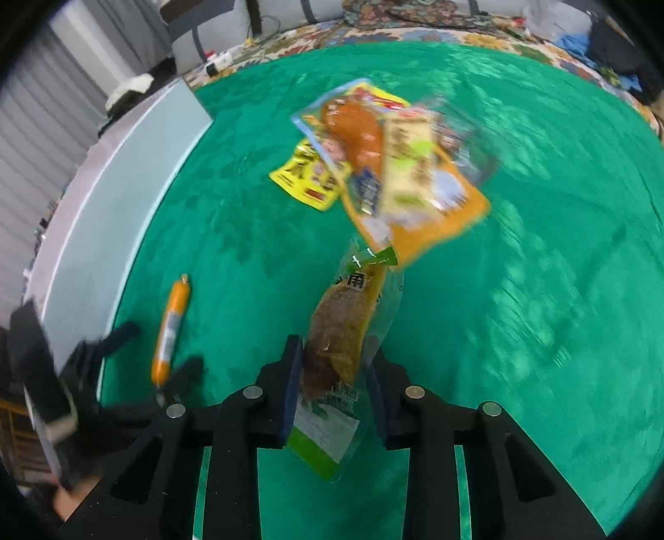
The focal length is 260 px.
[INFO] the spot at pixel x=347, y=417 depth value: 10.5 cm
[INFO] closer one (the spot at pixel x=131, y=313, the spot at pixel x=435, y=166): The spot at pixel x=435, y=166
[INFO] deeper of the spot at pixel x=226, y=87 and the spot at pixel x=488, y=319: The spot at pixel x=226, y=87
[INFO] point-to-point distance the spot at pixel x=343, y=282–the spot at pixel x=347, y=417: 6.3 cm
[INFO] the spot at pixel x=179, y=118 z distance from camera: 26.8 cm
